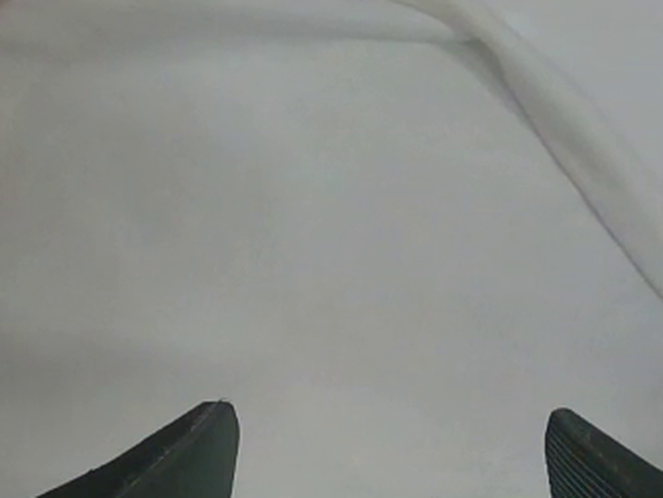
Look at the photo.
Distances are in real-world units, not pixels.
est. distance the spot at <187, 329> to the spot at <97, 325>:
2.6 centimeters
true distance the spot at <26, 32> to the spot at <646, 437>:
28.6 centimeters
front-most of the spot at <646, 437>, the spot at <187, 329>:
The spot at <187, 329>
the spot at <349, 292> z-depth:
25.7 centimeters
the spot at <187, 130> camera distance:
23.0 centimeters
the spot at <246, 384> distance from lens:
24.1 centimeters
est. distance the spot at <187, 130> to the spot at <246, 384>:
7.8 centimeters
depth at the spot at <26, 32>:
20.9 centimeters
